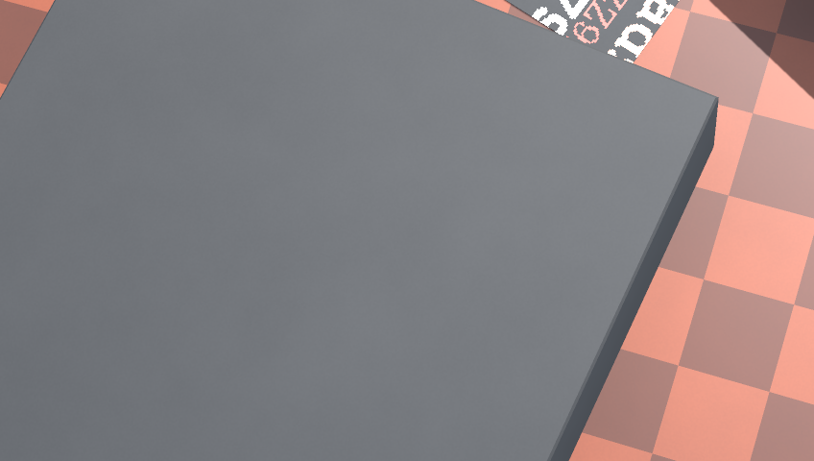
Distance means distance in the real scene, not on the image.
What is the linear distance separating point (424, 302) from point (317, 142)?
2.39 inches

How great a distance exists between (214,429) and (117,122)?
0.337 feet

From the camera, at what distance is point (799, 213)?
0.603 meters

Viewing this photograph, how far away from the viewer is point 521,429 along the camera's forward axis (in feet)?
1.794

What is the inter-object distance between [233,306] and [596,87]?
0.127 meters

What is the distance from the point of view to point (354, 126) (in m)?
0.580

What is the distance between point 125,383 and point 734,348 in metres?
0.188

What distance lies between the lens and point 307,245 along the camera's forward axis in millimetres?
571

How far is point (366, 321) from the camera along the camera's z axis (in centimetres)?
56.2

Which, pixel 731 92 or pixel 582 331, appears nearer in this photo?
pixel 582 331

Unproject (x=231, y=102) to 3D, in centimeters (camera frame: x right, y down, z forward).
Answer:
(-5.4, -4.0, 58.7)

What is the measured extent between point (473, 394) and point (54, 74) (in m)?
0.168

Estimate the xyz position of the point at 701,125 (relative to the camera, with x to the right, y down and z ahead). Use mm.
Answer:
(88, -31, 567)

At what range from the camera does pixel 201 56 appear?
0.593m

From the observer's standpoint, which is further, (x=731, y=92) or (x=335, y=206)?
(x=731, y=92)

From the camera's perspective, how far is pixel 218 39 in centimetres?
59.4

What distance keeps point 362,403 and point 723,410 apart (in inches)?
4.55

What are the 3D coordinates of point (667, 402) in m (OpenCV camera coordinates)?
(0.081, 0.053, 0.591)

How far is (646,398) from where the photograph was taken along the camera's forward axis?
0.592m

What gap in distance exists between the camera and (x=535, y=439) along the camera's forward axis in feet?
1.790
